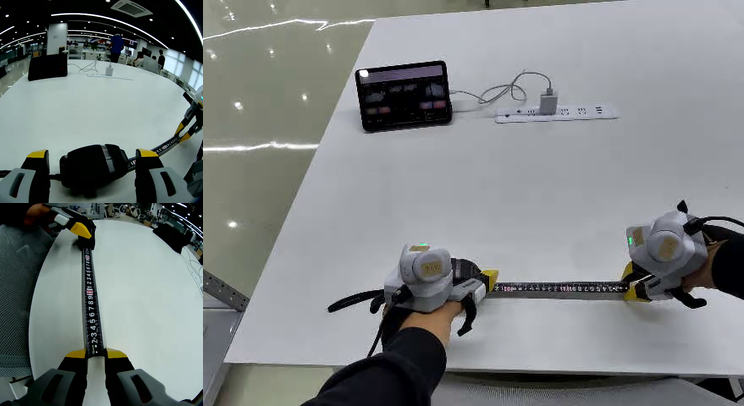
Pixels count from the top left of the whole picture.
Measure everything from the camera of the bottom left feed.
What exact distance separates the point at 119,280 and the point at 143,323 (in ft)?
0.310

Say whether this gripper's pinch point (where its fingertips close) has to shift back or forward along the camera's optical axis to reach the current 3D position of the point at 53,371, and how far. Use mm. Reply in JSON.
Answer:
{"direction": "back", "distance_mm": 75}

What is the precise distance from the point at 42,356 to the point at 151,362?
0.190m

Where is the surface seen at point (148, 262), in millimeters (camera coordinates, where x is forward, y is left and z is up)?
(209, -136, 117)

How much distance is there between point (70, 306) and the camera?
14.8 cm

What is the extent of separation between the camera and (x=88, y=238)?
155 mm

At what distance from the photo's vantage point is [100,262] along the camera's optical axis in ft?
0.635

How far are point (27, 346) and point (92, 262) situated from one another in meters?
0.225

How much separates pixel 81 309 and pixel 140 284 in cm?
12.9

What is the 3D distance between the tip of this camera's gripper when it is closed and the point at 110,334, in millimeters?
31

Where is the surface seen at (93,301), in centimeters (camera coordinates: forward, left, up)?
(14.4, 1.2, 0.4)

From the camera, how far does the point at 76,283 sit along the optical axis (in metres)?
0.168

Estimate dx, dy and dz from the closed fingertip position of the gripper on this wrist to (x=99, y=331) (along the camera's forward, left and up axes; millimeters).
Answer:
(1, -5, 28)

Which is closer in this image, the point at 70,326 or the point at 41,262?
the point at 70,326

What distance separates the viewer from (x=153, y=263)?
211 mm

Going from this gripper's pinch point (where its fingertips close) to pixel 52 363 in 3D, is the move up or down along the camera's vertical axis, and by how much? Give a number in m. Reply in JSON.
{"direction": "down", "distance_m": 0.032}

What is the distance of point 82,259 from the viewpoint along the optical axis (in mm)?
189

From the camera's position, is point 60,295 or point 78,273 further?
point 78,273

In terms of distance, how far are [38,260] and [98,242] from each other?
0.641 ft

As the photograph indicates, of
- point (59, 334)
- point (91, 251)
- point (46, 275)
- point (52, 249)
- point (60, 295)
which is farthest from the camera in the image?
point (52, 249)

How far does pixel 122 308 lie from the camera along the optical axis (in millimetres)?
152

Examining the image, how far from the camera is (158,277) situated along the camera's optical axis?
0.188 m

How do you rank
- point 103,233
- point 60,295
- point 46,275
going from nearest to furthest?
point 60,295
point 46,275
point 103,233

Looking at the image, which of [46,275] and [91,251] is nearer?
[46,275]

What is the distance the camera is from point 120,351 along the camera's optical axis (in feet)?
0.304

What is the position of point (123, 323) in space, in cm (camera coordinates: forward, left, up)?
(14.2, -3.7, -3.0)

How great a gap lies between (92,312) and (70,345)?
0.211ft
